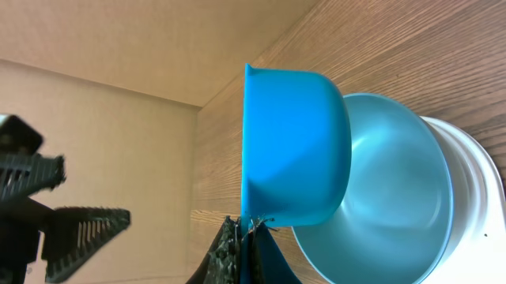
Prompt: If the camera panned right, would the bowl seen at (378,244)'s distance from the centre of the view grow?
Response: No

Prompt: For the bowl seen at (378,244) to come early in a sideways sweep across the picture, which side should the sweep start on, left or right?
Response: Right

